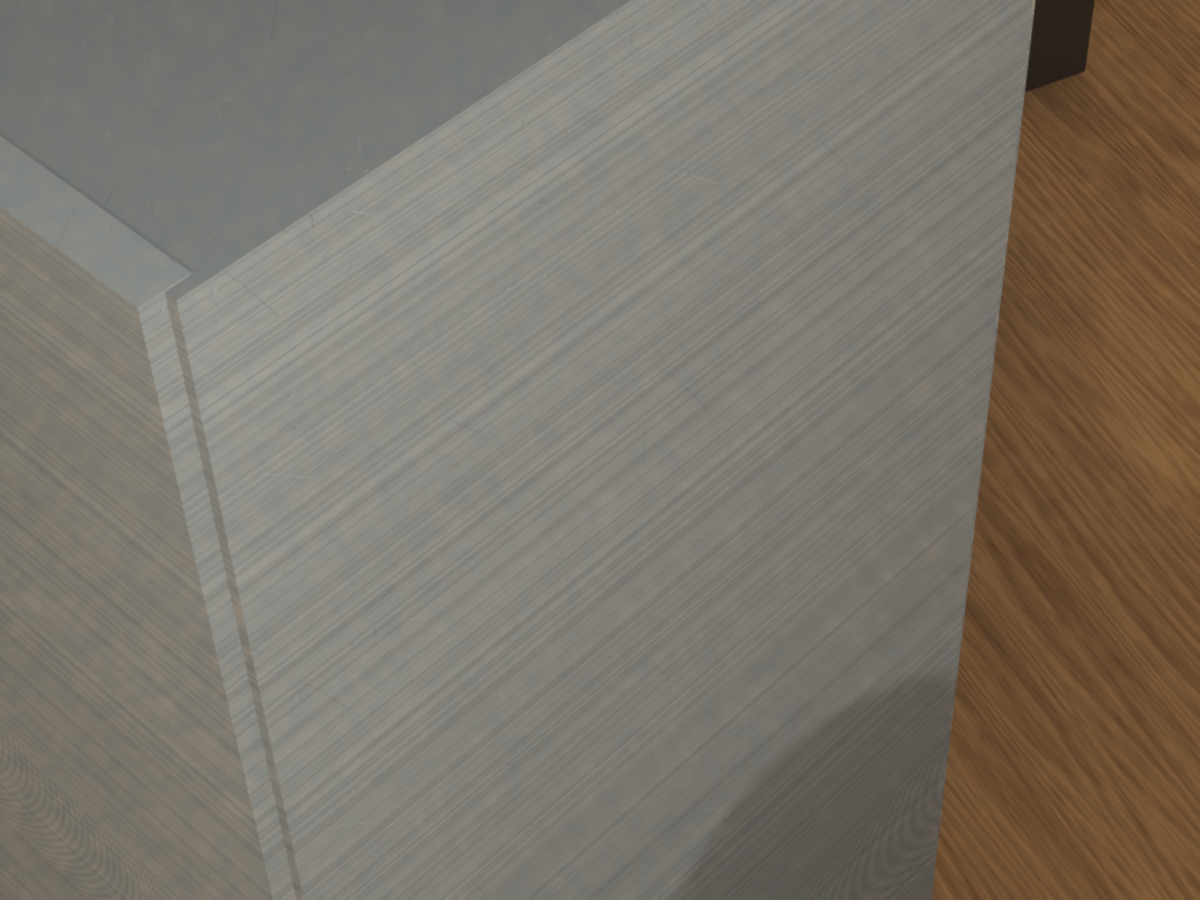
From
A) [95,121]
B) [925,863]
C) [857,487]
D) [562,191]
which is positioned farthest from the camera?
[925,863]

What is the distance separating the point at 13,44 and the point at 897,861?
53.2 cm

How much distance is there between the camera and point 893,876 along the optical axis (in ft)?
3.139

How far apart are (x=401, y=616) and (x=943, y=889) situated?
1381 mm

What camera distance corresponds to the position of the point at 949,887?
6.293 ft

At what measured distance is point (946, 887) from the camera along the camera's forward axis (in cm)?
191.8

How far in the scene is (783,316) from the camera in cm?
66.8

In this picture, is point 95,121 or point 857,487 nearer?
point 95,121

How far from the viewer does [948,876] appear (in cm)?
192.5

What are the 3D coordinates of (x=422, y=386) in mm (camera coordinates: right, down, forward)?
(-39, -14, 561)

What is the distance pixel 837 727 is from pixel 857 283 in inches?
8.04

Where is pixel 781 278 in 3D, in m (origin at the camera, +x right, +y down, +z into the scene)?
(0.047, -0.045, 0.657)

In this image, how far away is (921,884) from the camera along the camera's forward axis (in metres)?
0.985

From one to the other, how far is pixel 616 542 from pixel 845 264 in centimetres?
9.8

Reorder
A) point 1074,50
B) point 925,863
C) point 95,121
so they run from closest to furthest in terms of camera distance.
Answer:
point 95,121 < point 925,863 < point 1074,50

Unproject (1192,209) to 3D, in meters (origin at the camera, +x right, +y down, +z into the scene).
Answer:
(0.570, -0.231, 2.431)

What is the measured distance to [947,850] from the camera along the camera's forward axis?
1.941 m

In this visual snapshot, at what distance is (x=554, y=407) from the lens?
607 millimetres

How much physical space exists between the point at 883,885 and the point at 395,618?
0.404m

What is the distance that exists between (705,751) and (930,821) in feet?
0.694

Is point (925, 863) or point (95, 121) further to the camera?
point (925, 863)

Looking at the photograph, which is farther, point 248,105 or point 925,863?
point 925,863

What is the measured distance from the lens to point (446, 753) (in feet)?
2.144
